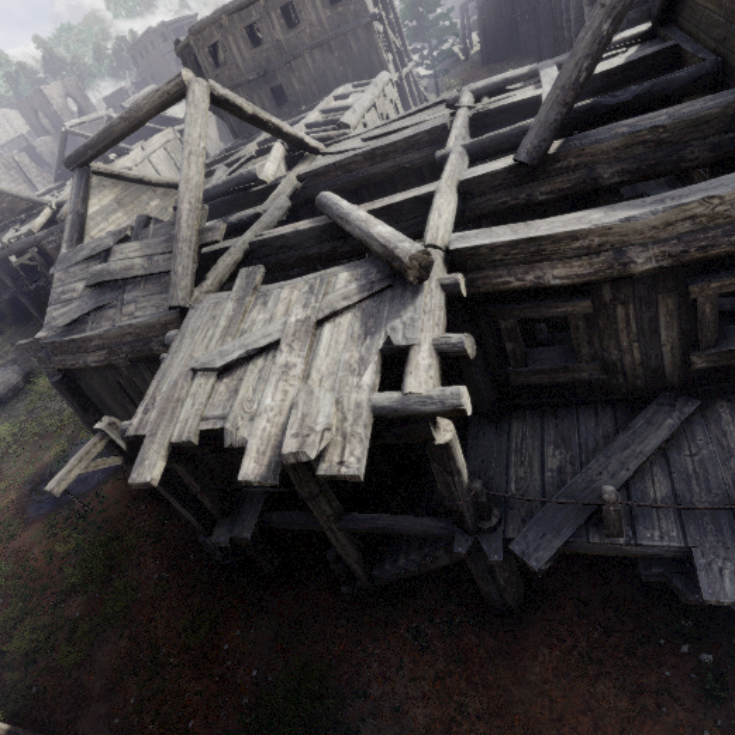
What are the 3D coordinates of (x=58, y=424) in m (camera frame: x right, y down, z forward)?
(-12.81, 2.37, 18.28)

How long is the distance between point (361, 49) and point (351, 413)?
23224 millimetres

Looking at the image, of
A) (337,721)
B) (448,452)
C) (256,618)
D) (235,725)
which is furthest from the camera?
(256,618)

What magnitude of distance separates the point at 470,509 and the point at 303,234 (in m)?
6.29

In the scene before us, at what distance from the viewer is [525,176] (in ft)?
25.2

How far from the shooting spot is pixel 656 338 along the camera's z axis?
20.8 ft

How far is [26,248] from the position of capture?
2509 centimetres

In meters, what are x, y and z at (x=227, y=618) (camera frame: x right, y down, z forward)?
(-3.02, 5.42, 9.55)

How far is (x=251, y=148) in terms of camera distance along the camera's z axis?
16880 millimetres

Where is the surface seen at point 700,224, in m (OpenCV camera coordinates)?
(3.79, -1.63, 5.27)

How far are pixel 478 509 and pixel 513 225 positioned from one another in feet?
12.7

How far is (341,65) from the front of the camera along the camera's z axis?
22591 millimetres

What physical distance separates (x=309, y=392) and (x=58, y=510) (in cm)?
1330

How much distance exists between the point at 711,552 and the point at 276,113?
26467 mm

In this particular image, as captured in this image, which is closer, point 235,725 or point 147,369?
point 235,725

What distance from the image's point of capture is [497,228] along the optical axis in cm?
619

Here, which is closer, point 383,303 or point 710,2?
point 383,303

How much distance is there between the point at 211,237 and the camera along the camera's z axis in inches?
343

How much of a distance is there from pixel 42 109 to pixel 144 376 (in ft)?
216

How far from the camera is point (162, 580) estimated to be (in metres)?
10.9

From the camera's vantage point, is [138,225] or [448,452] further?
[138,225]

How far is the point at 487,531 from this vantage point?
20.6 ft

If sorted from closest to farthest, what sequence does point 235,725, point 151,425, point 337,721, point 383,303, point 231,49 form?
point 383,303, point 151,425, point 337,721, point 235,725, point 231,49
